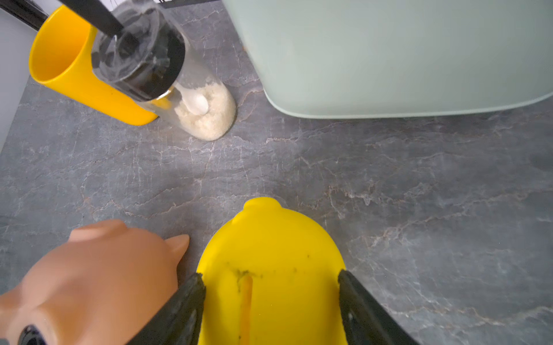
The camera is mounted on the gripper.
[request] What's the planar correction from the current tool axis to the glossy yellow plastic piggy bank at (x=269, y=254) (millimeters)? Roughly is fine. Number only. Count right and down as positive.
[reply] -1, -13
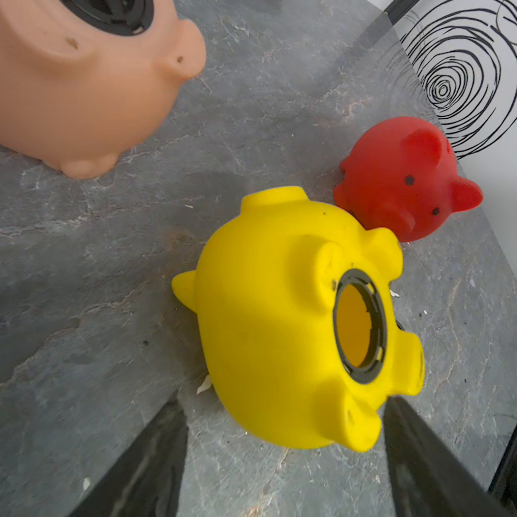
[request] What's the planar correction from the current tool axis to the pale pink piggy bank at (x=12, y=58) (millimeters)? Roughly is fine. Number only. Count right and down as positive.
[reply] -89, -82
